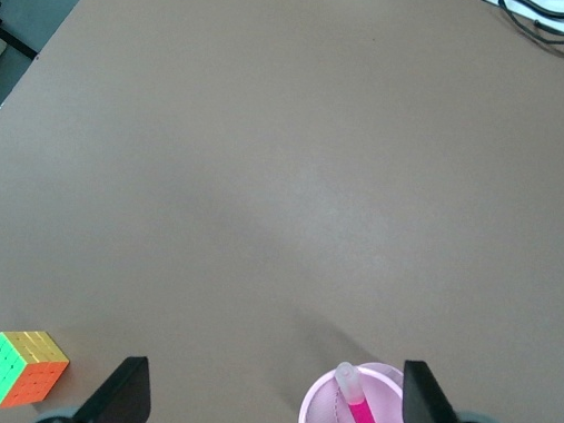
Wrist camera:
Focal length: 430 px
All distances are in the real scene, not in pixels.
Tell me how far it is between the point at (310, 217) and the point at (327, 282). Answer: ~72 millimetres
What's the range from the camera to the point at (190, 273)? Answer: ~503 millimetres
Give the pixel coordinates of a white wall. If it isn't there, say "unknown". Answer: unknown
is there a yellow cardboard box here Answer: Nope
